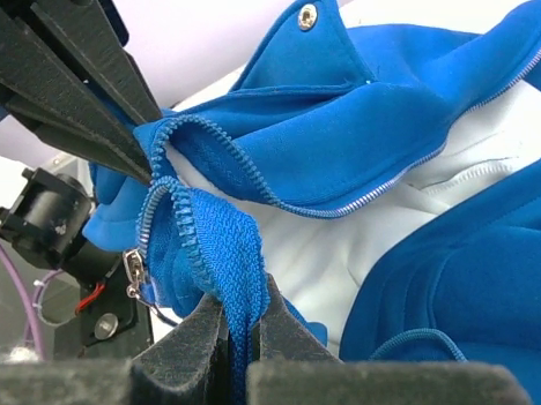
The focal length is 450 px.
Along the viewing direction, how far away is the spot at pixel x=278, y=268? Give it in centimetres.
38.9cm

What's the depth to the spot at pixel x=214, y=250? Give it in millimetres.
108mm

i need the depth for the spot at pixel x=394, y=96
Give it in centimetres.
23.2cm

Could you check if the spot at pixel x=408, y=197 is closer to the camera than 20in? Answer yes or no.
yes

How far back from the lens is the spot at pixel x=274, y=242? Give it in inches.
15.7in

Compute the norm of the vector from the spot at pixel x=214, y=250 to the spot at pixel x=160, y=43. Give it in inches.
24.8in

